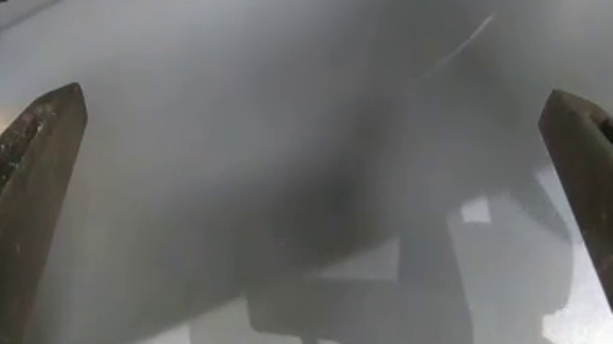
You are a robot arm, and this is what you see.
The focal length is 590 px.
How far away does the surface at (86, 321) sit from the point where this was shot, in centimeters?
19.5 centimeters.
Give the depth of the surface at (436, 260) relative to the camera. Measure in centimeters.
18.4 centimeters.
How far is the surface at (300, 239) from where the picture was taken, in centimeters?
19.2 centimeters.
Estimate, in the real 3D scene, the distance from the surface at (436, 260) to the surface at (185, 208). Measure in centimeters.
8.4 centimeters.
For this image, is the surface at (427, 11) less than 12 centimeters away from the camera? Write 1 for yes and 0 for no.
0
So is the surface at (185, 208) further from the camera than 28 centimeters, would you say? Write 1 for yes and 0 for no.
0
